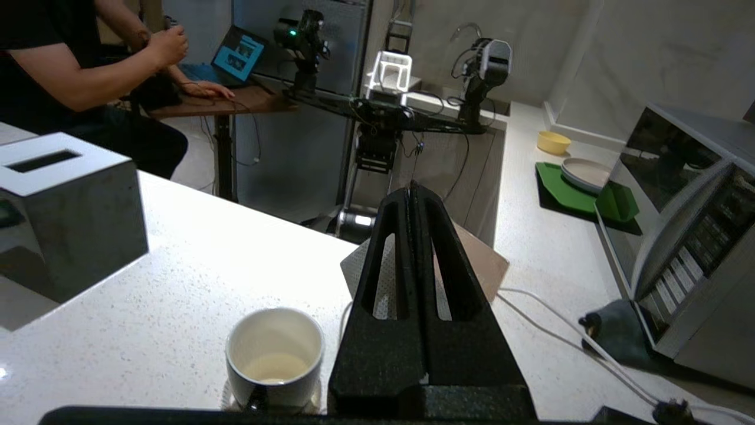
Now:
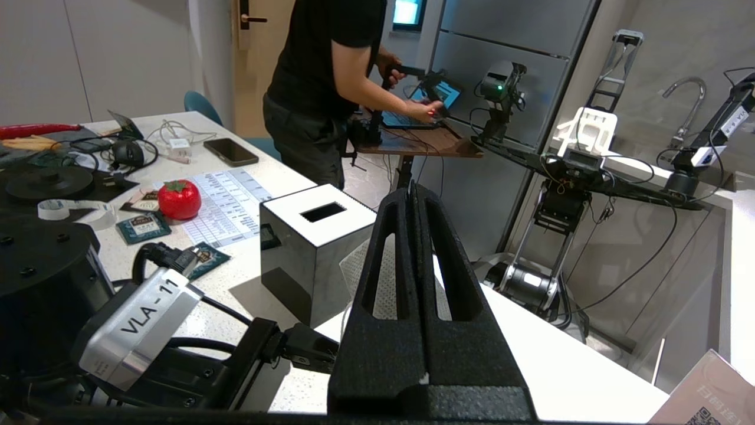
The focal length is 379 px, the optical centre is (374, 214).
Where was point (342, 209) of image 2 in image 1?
[75, 155]
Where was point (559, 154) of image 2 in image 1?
[366, 98]
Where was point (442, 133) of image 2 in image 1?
[254, 90]
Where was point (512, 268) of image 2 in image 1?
[343, 213]
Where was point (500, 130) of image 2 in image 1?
[310, 80]
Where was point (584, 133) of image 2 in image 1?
[387, 76]
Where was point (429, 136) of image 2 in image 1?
[238, 94]
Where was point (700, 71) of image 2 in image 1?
[475, 16]
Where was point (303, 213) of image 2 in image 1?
[11, 166]
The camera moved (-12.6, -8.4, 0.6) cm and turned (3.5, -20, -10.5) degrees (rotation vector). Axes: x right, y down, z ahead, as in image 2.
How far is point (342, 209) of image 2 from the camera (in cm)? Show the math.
Match in image 1: (75, 155)
Lens distortion: small
Without the rotation = (75, 155) rotated by (-3.5, 20, 10.5) degrees = (260, 153)
Disparity in x = 260 - 342 = -82 px
Pixels from centre = 260 - 374 = -114 px
Depth = (focal length · move right - pixels from centre · move ahead) / disparity = (379 · (-12.6) - (-114) · 0.6) / (-82) = (-4775.4 - (-68.4)) / (-82) = -4707 / (-82) = 57.4 cm
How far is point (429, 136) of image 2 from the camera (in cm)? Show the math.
Match in image 1: (238, 94)
Lens distortion: small
Without the rotation = (238, 94) rotated by (-3.5, 20, 10.5) degrees = (396, 115)
Disparity in x = 396 - 429 = -33 px
Pixels from centre = 396 - 374 = 22 px
Depth = (focal length · move right - pixels from centre · move ahead) / disparity = (379 · (-12.6) - 22 · 0.6) / (-33) = (-4775.4 - 13.2) / (-33) = -4788.6 / (-33) = 145.1 cm
